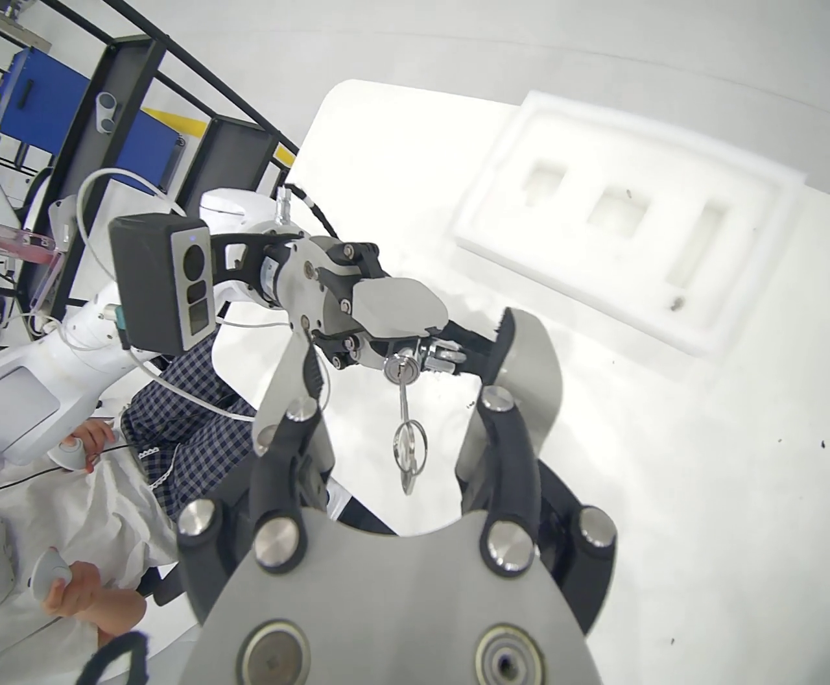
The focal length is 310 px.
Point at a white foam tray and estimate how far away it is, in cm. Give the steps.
Position in the image: (661, 227)
Edges: (585, 302), (667, 125)
Span in pixels = √((667 - 585)² + (302 - 125)²) = 195 px
Actual span ≈ 21.1 cm
Distance = focal length × actual span / span in pixels = 310 × 21.1 / 195 = 33.5 cm
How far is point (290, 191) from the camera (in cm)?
25.5
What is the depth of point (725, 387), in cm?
30.2
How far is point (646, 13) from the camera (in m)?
0.898
